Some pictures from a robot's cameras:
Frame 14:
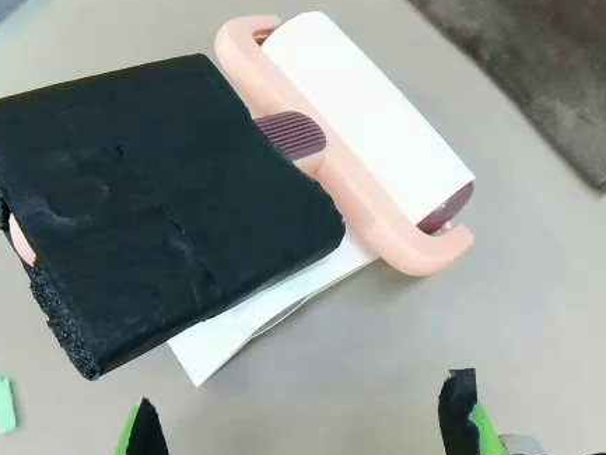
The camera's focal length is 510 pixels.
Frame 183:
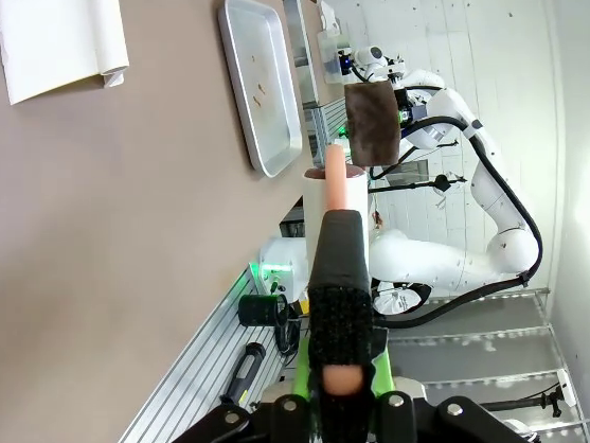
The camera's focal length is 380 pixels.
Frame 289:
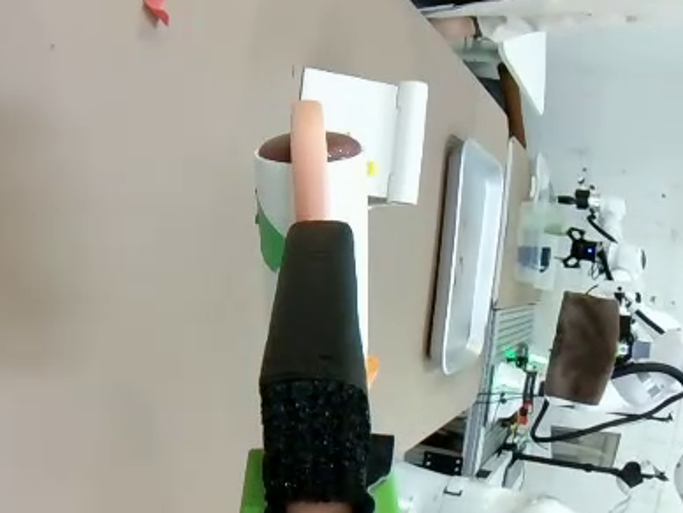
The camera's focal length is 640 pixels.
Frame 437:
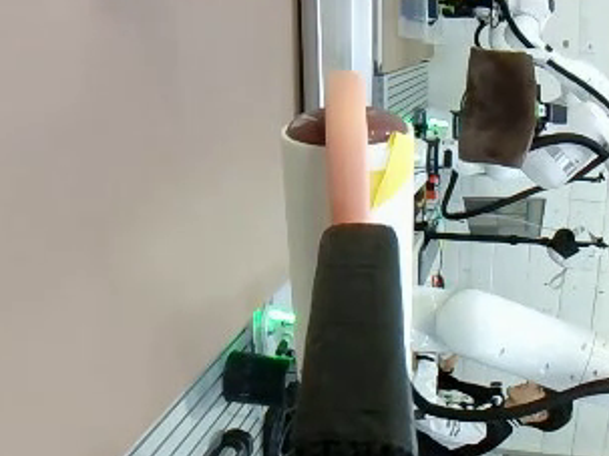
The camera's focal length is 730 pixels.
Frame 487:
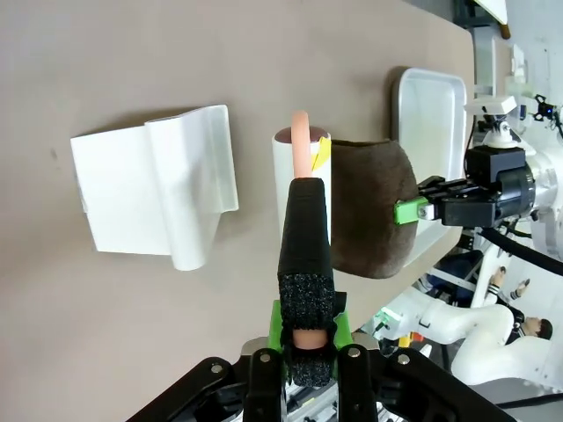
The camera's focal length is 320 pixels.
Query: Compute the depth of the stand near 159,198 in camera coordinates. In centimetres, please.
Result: ~20.5 cm.
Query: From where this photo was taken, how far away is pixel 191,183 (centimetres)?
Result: ~20.9 cm.
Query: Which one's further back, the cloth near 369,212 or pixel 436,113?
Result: Pixel 436,113.
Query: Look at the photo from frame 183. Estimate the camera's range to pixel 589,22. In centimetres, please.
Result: ~193.7 cm.
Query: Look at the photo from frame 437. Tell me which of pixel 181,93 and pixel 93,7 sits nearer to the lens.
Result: Pixel 93,7.
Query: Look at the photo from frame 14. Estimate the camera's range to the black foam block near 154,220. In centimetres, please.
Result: ~12.2 cm.
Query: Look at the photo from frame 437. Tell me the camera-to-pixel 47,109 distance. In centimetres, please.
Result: ~41.0 cm.
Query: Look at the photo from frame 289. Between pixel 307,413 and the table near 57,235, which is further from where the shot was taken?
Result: The table near 57,235.
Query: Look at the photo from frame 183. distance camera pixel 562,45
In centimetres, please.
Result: ~249.2 cm.
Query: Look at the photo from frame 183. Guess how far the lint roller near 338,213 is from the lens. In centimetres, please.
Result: ~16.4 cm.
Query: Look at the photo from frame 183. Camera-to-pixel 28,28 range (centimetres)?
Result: ~23.9 cm.
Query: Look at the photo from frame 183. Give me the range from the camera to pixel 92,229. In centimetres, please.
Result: ~34.6 cm.
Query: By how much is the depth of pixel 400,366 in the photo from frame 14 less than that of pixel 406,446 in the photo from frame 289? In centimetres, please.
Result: 66.7 cm.
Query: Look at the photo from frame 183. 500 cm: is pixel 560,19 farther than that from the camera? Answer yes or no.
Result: No.
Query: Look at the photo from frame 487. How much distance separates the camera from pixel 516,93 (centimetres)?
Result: ~139.7 cm.
